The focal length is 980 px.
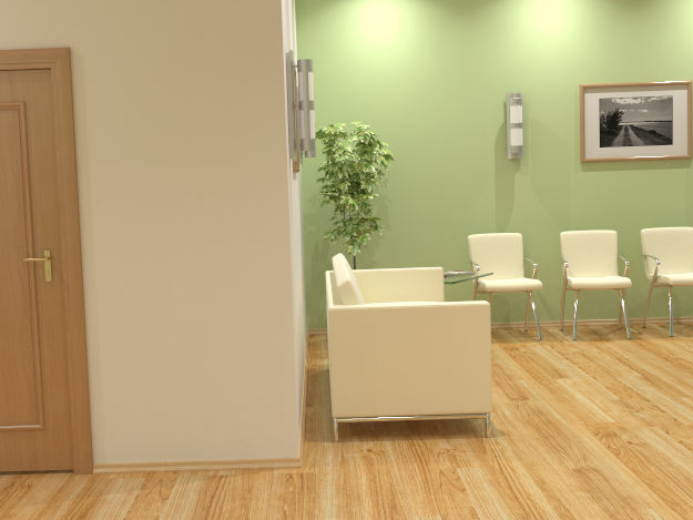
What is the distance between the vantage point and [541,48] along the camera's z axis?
8.86 m

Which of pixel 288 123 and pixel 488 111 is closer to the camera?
pixel 288 123

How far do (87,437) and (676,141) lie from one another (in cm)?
623

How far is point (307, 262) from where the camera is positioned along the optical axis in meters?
8.97

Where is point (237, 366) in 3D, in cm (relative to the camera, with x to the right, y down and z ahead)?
(-54, 53, 489)

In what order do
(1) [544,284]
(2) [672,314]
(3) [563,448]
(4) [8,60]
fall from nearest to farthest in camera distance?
(4) [8,60], (3) [563,448], (2) [672,314], (1) [544,284]

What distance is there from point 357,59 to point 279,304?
4.46 meters

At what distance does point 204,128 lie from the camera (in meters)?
4.78

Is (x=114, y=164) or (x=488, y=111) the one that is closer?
(x=114, y=164)

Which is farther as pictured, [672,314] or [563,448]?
[672,314]

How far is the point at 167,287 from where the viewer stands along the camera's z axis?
15.9ft

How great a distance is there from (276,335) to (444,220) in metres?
4.34

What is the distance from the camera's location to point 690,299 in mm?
9097

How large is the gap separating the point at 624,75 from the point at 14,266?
19.8ft

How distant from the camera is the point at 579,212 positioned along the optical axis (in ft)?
29.5

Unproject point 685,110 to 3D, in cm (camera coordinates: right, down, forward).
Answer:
(303, -134, 895)

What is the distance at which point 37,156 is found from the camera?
15.7ft

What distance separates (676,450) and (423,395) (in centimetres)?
132

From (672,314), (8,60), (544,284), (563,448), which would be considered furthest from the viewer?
(544,284)

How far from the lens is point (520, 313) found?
907 cm

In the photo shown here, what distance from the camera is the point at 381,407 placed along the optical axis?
536 centimetres

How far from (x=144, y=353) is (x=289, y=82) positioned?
1.61 m

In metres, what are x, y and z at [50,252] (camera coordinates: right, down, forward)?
(-1.47, -0.04, 4.82)
